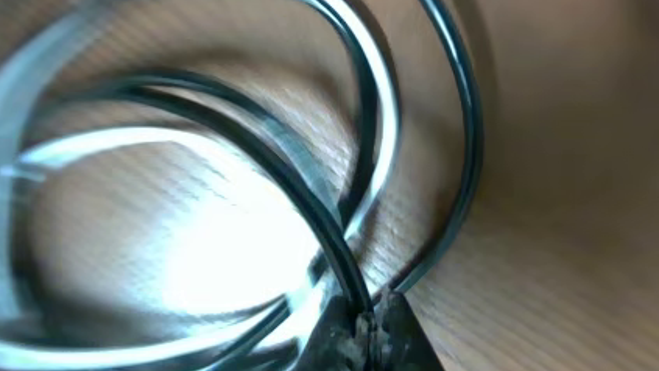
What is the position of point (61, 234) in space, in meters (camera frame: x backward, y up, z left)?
(-0.151, -0.014, 0.077)

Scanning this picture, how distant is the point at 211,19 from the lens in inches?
5.35

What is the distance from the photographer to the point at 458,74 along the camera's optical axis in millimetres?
126

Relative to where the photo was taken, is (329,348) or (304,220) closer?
(329,348)

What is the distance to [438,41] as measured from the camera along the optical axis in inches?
4.96

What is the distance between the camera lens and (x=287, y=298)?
141mm

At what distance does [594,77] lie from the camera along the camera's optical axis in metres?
0.120

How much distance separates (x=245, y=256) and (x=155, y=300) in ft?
0.101

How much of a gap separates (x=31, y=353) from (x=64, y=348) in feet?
0.037

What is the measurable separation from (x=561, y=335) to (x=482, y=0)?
8.9cm

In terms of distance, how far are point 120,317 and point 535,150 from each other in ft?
0.410

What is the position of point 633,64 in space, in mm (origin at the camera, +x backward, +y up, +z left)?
(-118, 30, -75)

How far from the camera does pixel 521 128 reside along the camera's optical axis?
12.5 cm

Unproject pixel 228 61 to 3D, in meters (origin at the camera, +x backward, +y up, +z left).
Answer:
(-0.137, 0.034, 0.027)

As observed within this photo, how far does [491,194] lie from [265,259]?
0.063m

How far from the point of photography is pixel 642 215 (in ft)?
0.403

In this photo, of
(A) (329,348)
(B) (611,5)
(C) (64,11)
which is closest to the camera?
(A) (329,348)

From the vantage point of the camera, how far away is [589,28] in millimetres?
119

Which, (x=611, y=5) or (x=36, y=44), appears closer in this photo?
(x=611, y=5)

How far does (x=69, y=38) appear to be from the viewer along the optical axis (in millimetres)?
142

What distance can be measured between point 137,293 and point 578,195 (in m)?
0.124

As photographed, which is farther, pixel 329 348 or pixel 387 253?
pixel 387 253

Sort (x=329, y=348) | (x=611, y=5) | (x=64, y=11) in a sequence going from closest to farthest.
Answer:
(x=329, y=348), (x=611, y=5), (x=64, y=11)
